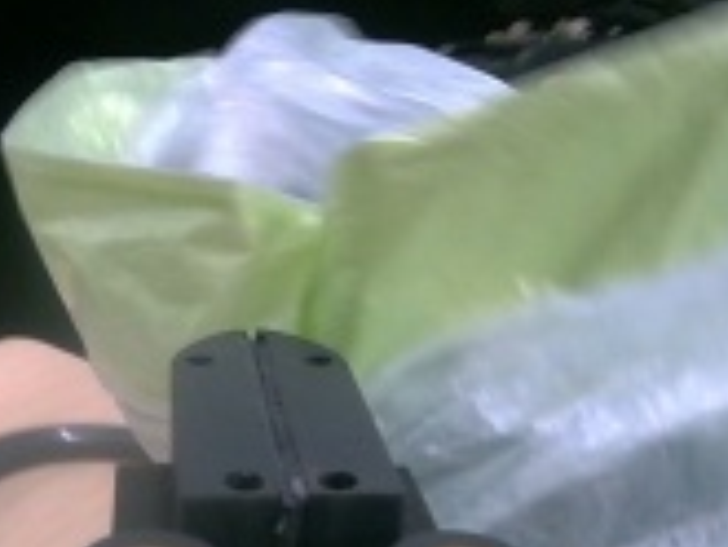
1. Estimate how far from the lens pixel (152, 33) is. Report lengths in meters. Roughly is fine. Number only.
1.41
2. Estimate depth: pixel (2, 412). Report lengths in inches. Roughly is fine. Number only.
25
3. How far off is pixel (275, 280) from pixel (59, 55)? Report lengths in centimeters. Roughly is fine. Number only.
144
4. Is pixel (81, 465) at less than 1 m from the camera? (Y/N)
Y
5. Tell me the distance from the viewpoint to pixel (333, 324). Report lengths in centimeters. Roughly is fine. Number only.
15
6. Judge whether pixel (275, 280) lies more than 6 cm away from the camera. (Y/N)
Y
